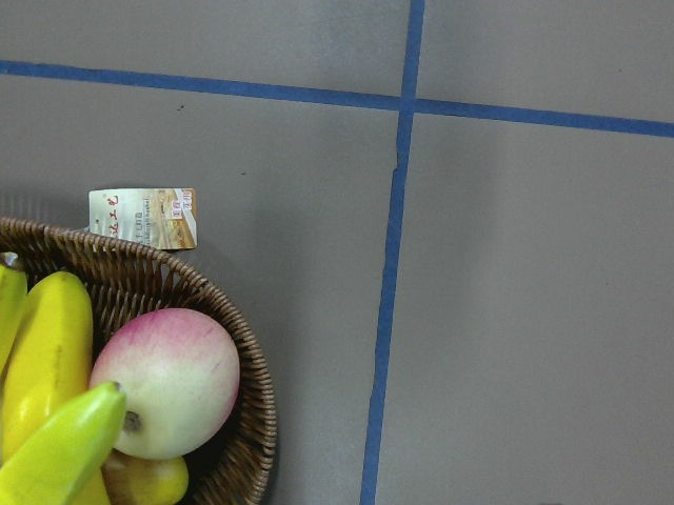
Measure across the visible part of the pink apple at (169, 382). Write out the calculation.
True size ≈ 8.1 cm
Endpoints: (141, 316), (197, 448)
Size in the image = √((197 − 141)² + (448 − 316)²) = 143 px
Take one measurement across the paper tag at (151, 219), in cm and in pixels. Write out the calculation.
True size ≈ 7.3 cm
Endpoints: (88, 219), (196, 219)
Size in the image = 196 − 88 = 108 px
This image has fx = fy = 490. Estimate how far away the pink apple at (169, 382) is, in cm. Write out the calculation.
Depth = focal length × true size / size in the image = 490 × 8.1 / 143 = 27.8 cm
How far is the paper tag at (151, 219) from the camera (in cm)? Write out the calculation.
Depth = focal length × true size / size in the image = 490 × 7.3 / 108 = 33.1 cm
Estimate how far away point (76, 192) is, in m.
0.345
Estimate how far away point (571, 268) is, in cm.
34.3
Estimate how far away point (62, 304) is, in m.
0.287
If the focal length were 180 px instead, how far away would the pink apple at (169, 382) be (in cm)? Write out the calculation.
Depth = focal length × true size / size in the image = 180 × 8.1 / 143 = 10.2 cm
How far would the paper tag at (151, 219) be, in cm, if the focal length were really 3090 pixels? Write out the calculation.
Depth = focal length × true size / size in the image = 3090 × 7.3 / 108 = 208.9 cm
